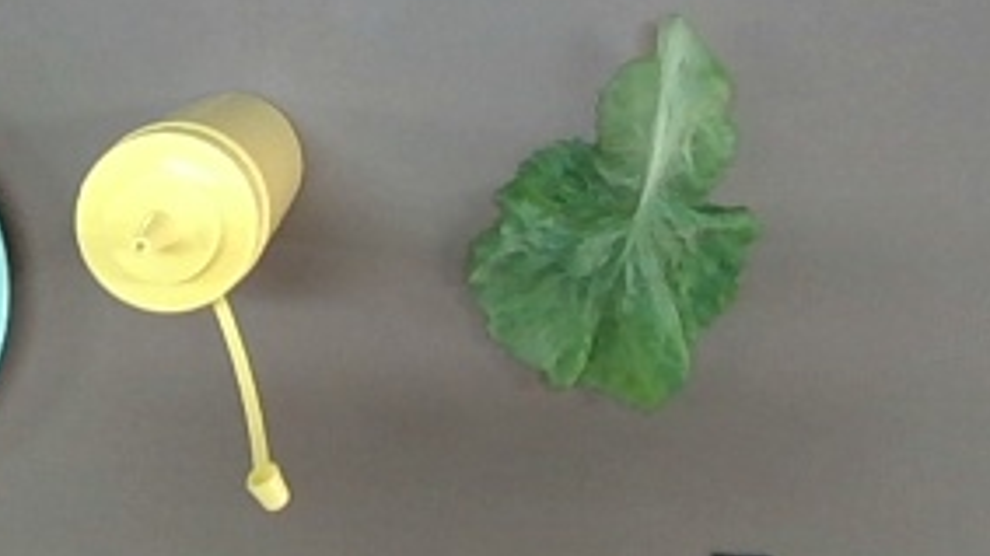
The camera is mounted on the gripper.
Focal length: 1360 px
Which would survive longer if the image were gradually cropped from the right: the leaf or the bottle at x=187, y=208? the bottle
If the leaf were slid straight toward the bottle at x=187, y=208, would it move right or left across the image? left
